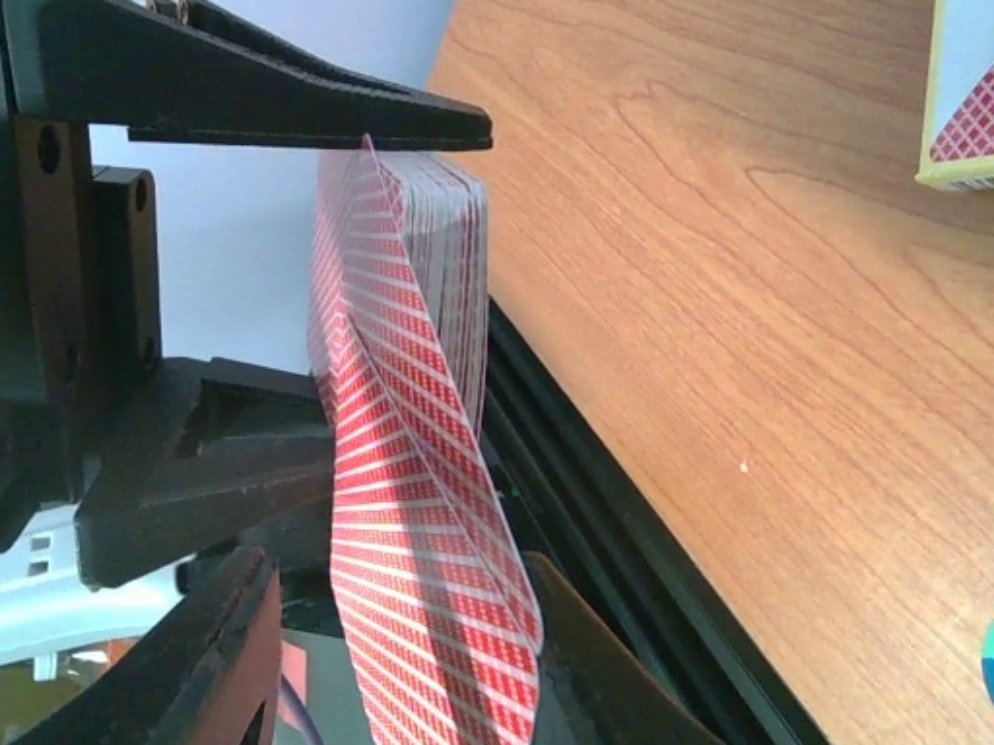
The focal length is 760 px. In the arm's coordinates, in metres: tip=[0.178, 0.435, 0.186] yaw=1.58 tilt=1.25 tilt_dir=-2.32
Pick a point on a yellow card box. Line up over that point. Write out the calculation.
Yellow card box: pixel (963, 115)
Spot straight below the gripper: (393, 592)
Gap right in the picture ≈ -0.001 m
Gap up in the picture ≈ 0.105 m
Picture right, in the arm's axes = (cos(yaw), sin(yaw)) = (cos(1.58), sin(1.58)) = (-0.009, 1.000)
Picture up, in the arm's axes = (-sin(yaw), cos(yaw)) = (-1.000, -0.009)
Move = gap right × picture right + gap up × picture up = -0.001 × (-0.009, 1.000) + 0.105 × (-1.000, -0.009) = (-0.105, -0.002) m
Target = tip + move = (0.178, 0.435) + (-0.105, -0.002) = (0.073, 0.433) m
Distance to move = √((-0.105)² + (-0.002)²) = 0.105 m
Lined up before moving (within 0.02 m)? 0.105 ≥ 0.02, so no
